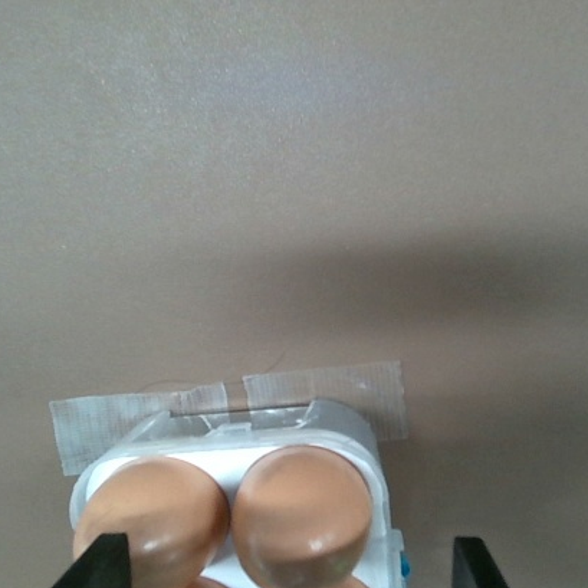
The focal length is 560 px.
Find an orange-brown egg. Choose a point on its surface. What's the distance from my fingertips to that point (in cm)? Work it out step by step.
Where the fingertips would meet: at (296, 549), depth: about 16.4 cm
Orange-brown egg: at (305, 518), depth: about 15.6 cm
Forward = object depth - fingertip depth = 15.6 - 16.4 = -0.8 cm
Right of the fingertips: about 0.3 cm
Down from the fingertips: about -1.2 cm
Total distance = sqrt(forward^2 + right^2 + down^2) = sqrt((-0.8)^2 + 0.3^2 + (-1.2)^2) = 1.5 cm
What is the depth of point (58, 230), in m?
0.192
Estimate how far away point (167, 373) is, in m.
0.204
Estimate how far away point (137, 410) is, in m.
0.208
